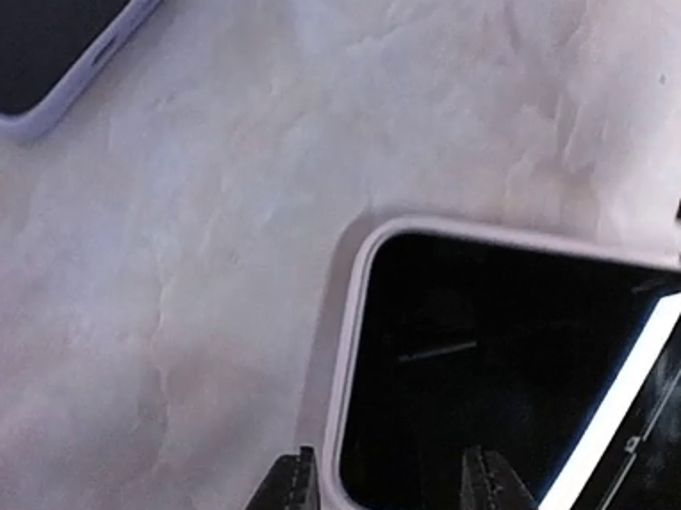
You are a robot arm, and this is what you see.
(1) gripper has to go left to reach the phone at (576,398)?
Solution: nope
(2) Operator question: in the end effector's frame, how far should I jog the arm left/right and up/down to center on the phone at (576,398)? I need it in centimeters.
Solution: 4.9 cm to the right, 3.3 cm down
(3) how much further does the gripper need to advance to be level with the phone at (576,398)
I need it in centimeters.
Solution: 4.6 cm
